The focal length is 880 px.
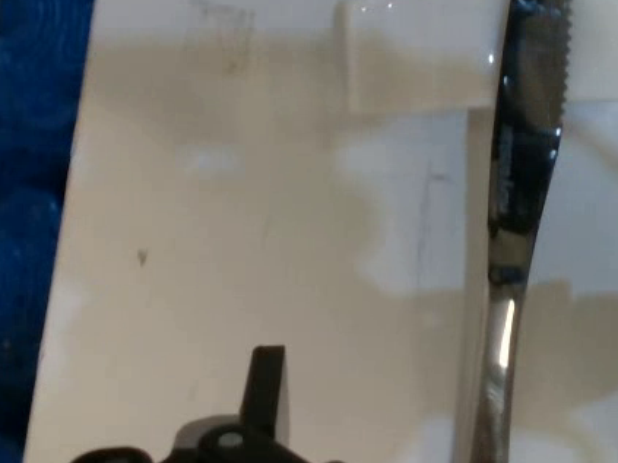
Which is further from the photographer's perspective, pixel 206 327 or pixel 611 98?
pixel 206 327

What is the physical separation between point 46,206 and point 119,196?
22.9 centimetres

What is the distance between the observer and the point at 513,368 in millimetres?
263

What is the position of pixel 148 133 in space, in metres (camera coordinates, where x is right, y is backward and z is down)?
(-0.048, -0.265, -0.029)

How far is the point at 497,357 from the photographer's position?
0.261 meters

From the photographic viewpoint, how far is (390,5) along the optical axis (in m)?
0.237

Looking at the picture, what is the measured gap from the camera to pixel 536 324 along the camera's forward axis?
262 millimetres

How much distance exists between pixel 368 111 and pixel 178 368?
10.2cm

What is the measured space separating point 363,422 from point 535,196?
89mm

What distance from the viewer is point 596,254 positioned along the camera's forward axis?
0.839ft

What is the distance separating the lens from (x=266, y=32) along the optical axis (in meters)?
0.254

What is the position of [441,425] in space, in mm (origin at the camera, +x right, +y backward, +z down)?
(41, -273, 60)

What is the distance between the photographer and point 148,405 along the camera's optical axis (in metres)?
0.283

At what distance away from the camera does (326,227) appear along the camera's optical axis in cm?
26.4

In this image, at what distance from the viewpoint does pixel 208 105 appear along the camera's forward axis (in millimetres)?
261

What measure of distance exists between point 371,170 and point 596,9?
7.5 centimetres

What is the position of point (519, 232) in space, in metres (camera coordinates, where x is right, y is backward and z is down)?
(0.059, -0.249, 0.000)

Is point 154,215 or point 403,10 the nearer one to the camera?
point 403,10

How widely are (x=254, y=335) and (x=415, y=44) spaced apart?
0.332 ft

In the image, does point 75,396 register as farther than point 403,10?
Yes
